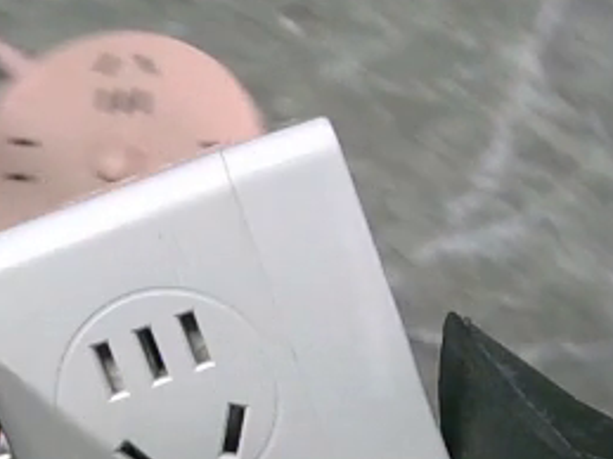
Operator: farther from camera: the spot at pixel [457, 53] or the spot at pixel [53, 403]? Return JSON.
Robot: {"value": "spot at pixel [457, 53]"}
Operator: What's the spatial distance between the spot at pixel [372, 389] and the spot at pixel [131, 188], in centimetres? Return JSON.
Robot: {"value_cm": 4.3}
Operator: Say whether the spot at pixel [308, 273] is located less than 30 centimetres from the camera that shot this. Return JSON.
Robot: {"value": true}
